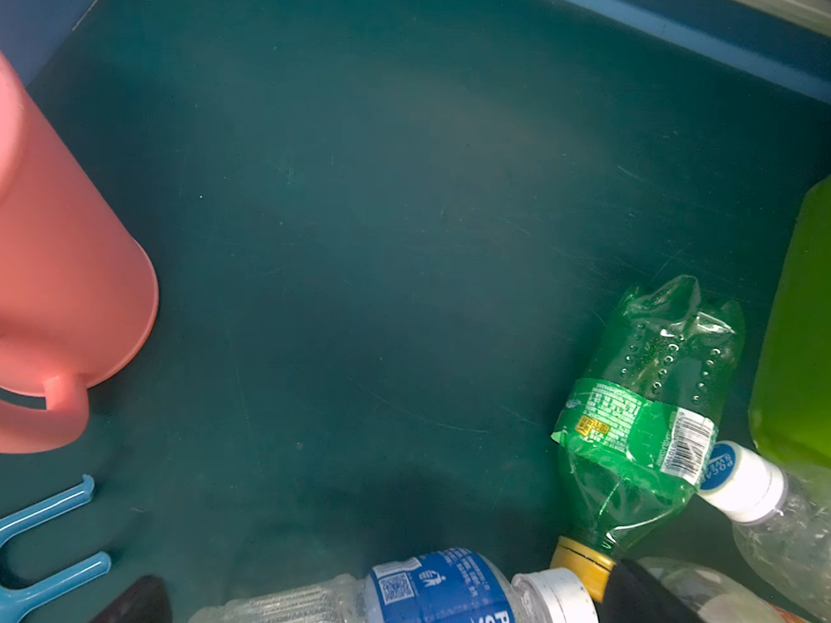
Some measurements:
Does the right side of the frame lie nearer to the crushed green bottle located at (633, 434) than the left side does?
yes
Would a gripper entering from the left border of the photo reach the crushed green bottle located at (633, 434) sooner than one entering from the right border?
no
